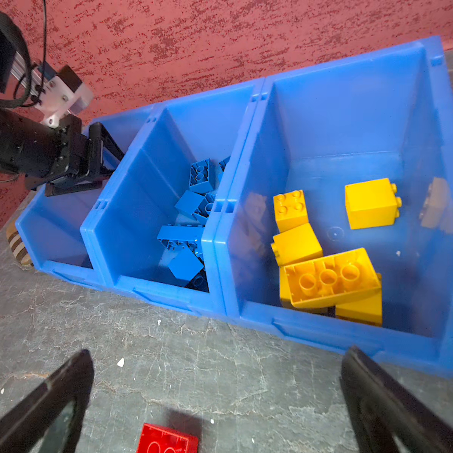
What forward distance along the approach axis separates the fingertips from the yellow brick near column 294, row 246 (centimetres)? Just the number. 15.1
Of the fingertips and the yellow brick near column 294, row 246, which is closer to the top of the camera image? The yellow brick near column 294, row 246
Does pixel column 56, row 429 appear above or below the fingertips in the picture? Below
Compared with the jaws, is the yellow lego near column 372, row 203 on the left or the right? right
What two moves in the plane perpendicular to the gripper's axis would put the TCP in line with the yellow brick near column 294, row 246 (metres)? 0.077 to the right, then 0.043 down
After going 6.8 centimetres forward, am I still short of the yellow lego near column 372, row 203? Yes
